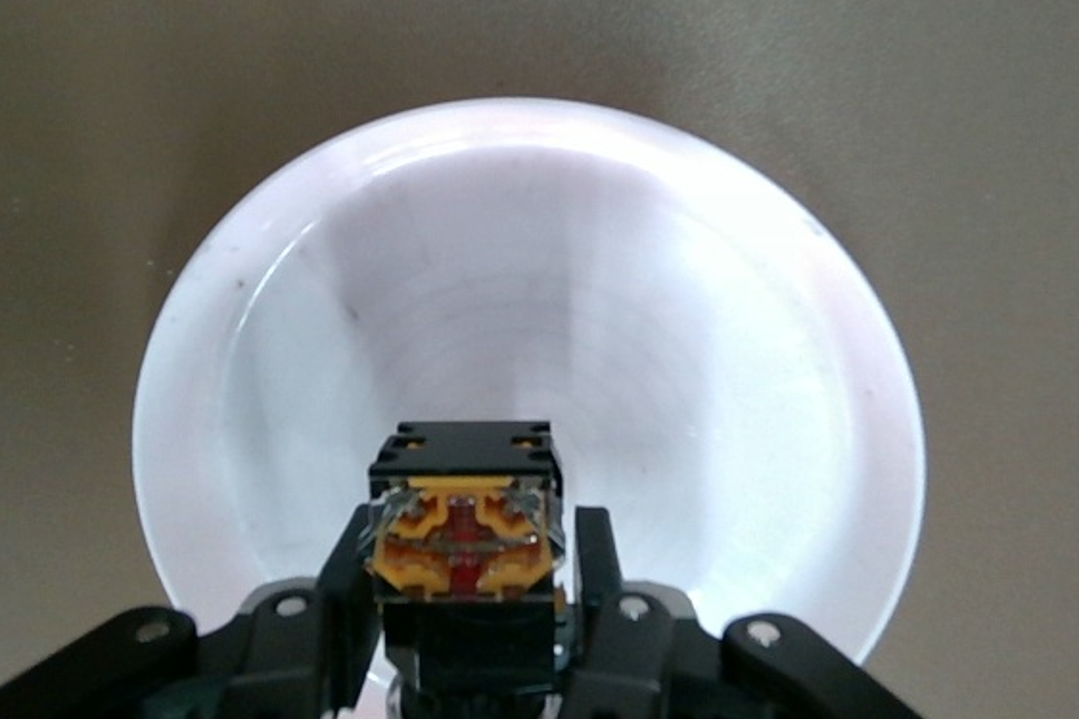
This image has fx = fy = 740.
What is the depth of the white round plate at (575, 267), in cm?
17.1
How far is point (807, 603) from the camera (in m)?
0.185
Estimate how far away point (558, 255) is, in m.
0.173
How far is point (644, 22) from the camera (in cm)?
16.3
